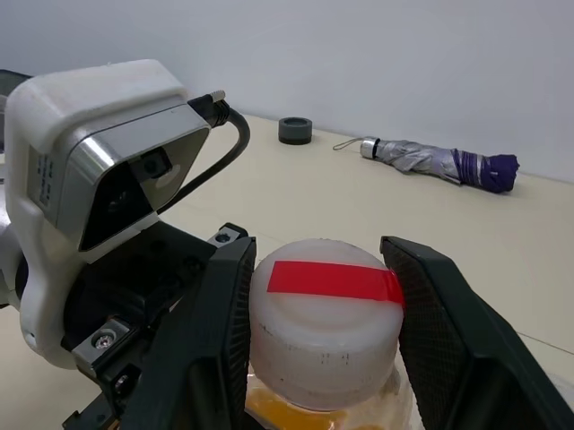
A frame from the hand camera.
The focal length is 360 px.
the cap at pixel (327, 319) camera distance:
7.7 centimetres.
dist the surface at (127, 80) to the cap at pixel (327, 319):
8.2 centimetres.
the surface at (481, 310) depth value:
6.4 centimetres.
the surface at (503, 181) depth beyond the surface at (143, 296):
37.3 centimetres.
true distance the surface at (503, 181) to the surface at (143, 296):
52.5 centimetres.
